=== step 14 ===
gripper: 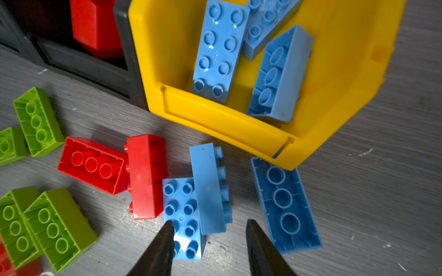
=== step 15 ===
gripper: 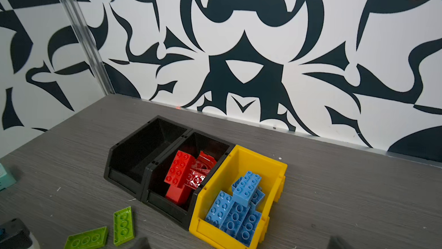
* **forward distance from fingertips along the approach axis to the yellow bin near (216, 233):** 160 millimetres
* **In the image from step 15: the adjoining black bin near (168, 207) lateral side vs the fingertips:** Left
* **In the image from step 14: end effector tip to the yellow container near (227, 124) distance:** 64 millimetres
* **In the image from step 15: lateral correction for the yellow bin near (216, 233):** Left
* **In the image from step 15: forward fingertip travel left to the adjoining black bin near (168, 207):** 211 millimetres
